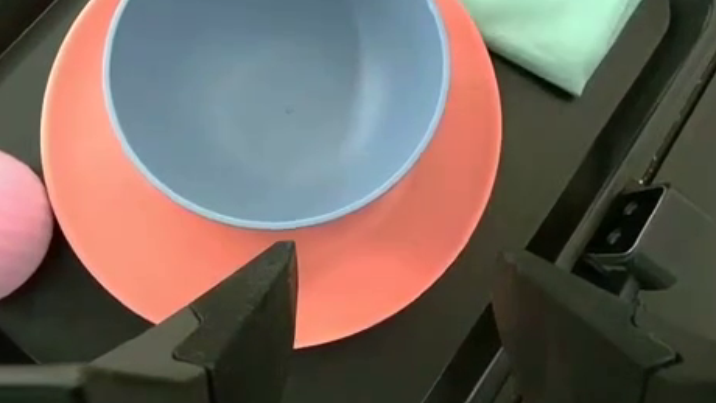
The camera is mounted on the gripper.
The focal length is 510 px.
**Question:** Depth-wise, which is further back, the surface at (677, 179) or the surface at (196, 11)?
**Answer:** the surface at (677, 179)

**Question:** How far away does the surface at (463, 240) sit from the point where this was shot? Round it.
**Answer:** 25cm

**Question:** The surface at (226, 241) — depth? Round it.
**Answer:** 26cm

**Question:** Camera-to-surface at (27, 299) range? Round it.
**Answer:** 26cm

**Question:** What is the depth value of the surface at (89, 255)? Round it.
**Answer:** 25cm

